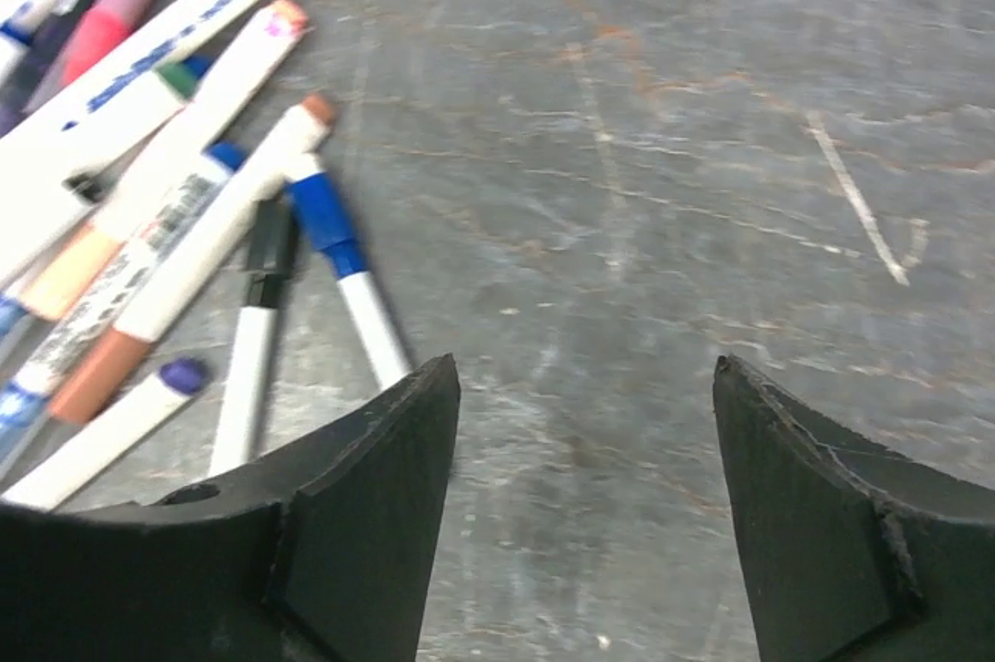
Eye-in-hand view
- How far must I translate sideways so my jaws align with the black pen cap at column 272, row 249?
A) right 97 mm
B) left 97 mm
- B)
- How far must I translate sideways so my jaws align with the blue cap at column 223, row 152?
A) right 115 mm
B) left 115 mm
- B)
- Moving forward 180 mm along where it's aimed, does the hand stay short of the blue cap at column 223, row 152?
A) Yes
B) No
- B)
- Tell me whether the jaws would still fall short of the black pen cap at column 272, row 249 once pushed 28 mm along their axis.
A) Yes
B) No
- A)
